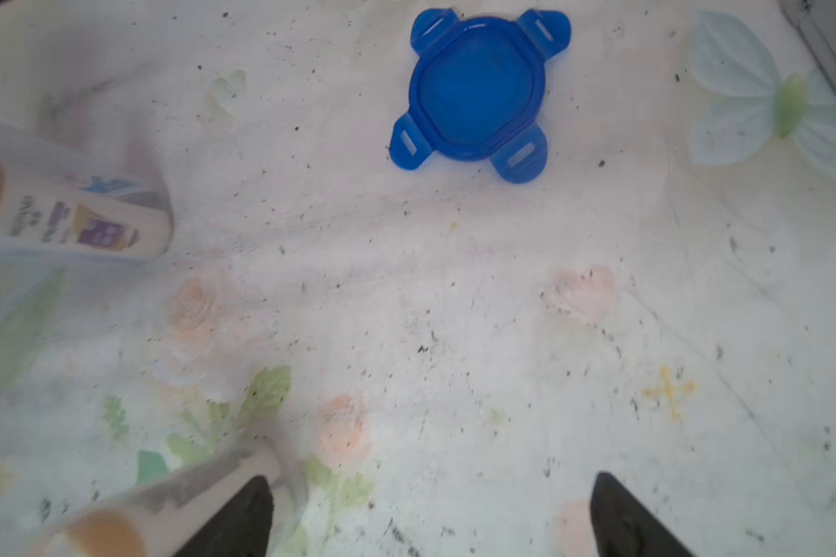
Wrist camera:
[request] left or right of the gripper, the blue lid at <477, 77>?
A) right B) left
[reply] A) right
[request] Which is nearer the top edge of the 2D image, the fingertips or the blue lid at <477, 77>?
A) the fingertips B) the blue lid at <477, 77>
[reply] B) the blue lid at <477, 77>
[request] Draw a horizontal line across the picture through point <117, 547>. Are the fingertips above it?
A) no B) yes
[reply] B) yes
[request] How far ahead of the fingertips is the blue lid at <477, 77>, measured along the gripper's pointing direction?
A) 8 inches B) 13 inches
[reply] A) 8 inches
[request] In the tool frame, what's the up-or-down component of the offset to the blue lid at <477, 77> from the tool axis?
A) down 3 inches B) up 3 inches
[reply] B) up 3 inches
